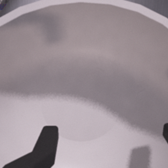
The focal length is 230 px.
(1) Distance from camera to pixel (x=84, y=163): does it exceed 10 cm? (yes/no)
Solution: Yes.
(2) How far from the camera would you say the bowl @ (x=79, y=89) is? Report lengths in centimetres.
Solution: 16.6 cm.
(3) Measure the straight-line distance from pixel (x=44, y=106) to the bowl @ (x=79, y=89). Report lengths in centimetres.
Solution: 2.9 cm.
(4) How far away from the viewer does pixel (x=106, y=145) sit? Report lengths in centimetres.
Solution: 18.0 cm.
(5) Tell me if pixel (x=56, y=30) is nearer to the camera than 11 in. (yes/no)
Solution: Yes.
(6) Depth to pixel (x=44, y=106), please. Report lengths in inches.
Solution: 6.7 in.
